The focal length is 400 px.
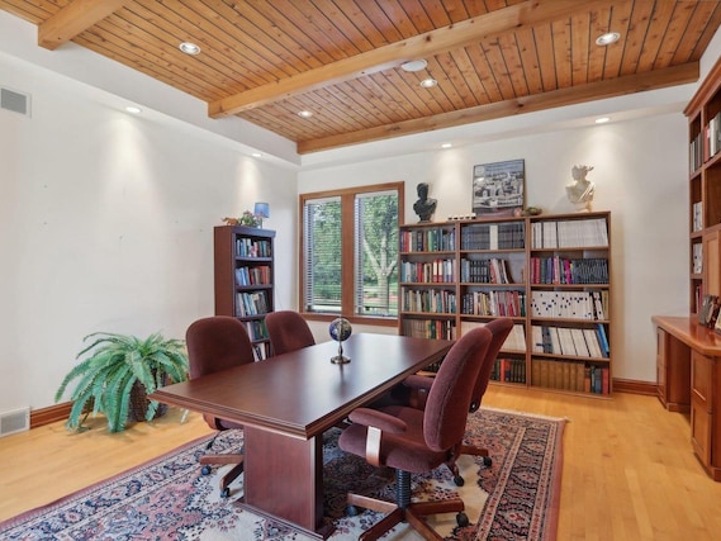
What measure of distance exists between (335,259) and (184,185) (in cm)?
226

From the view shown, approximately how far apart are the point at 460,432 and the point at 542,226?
305cm

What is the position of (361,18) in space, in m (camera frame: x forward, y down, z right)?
(2.79, -1.78, 0.01)

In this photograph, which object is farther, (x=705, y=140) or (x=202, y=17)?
(x=705, y=140)

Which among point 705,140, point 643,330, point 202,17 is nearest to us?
point 202,17

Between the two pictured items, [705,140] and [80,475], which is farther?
[705,140]

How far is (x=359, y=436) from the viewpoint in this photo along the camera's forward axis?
71.8 inches

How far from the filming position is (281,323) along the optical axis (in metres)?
3.01

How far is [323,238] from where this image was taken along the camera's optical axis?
19.2 feet

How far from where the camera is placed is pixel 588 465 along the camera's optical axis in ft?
8.31

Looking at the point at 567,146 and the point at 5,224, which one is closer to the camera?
the point at 5,224

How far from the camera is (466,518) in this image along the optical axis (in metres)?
1.91

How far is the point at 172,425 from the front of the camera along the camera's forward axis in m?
3.17

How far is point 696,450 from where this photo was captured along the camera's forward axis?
261 centimetres

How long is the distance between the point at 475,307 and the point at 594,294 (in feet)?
3.82

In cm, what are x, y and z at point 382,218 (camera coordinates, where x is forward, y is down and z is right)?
(541, -71, 29)

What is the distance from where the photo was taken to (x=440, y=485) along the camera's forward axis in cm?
225

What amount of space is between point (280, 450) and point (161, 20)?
2964 millimetres

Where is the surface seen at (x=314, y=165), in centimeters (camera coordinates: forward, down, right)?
(559, -149, -65)

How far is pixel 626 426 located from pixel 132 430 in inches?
153

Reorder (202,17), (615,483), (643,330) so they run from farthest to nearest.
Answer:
(643,330)
(202,17)
(615,483)

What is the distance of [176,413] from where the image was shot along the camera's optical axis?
343cm

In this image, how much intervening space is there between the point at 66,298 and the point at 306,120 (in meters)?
3.11
